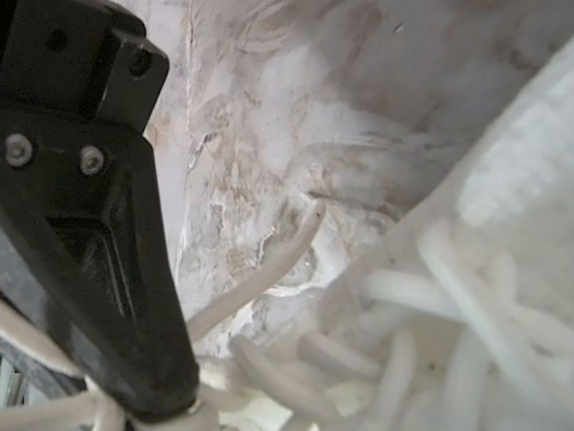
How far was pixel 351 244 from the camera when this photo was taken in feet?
0.583

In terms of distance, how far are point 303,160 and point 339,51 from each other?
40 mm

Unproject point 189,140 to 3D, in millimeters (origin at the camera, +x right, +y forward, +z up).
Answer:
(-63, 294, 44)

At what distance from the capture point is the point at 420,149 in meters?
0.159

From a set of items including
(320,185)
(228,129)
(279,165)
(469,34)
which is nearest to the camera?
(469,34)

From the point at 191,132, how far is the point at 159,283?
196 mm

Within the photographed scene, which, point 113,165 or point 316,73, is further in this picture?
point 316,73

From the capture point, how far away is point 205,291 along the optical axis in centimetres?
26.0

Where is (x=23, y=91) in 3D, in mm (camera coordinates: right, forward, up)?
(-67, 108, 30)

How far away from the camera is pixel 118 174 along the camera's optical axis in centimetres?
12.0

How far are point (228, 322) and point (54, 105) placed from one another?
14.5 cm

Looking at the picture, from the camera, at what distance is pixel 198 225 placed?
27.2 centimetres

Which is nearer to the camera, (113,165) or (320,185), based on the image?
(113,165)

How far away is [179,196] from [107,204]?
0.177 meters

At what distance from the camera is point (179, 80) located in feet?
1.027

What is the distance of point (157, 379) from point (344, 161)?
0.117m

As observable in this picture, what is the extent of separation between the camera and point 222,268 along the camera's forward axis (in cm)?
24.6

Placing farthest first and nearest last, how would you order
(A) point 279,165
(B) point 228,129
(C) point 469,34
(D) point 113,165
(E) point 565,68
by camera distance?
(B) point 228,129 → (A) point 279,165 → (C) point 469,34 → (D) point 113,165 → (E) point 565,68

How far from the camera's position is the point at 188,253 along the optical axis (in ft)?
0.918

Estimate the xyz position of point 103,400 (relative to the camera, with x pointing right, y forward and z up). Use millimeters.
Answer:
(-33, 81, -31)

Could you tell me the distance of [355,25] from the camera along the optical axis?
0.186 m

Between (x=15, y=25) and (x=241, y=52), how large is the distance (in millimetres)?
158

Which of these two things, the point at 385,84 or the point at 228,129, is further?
the point at 228,129
